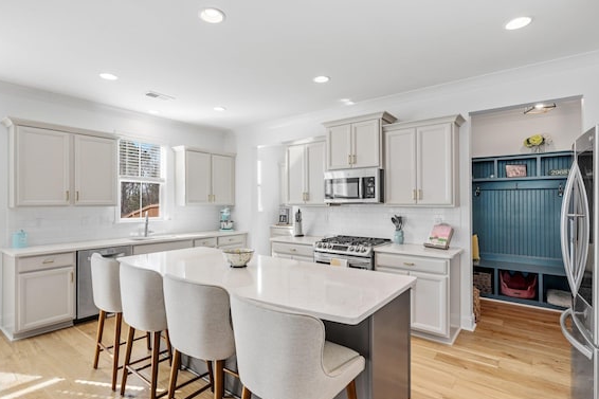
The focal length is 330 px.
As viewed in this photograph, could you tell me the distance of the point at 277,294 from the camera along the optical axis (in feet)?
5.73

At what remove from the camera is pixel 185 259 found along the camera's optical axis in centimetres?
272

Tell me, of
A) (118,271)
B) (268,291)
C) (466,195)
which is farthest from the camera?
(466,195)

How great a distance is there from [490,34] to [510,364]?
2.75 m

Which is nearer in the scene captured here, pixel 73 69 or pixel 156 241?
pixel 73 69

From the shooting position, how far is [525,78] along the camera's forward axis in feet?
11.0

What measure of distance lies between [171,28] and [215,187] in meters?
3.28

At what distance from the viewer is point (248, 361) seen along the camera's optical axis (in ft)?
4.68

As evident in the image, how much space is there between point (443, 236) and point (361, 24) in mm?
2337

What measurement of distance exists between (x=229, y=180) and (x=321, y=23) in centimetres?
372

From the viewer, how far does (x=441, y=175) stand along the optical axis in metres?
3.53

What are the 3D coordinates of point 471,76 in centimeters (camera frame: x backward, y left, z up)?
(-352, -181, 130)

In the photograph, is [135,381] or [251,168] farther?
[251,168]

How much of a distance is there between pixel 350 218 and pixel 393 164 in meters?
1.03

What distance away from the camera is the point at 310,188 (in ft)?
15.1

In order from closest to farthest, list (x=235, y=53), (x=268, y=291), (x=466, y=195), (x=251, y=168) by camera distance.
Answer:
(x=268, y=291) < (x=235, y=53) < (x=466, y=195) < (x=251, y=168)

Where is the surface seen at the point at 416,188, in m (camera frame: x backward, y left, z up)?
(-3.68, -1.30, 0.12)

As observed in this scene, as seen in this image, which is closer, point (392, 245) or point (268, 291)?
point (268, 291)

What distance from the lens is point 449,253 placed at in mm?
3348

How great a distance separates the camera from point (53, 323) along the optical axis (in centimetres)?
343

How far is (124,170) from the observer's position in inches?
182

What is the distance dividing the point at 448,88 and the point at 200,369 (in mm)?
3762

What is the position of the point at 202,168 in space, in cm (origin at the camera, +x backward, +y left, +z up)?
(-529, 158, 50)
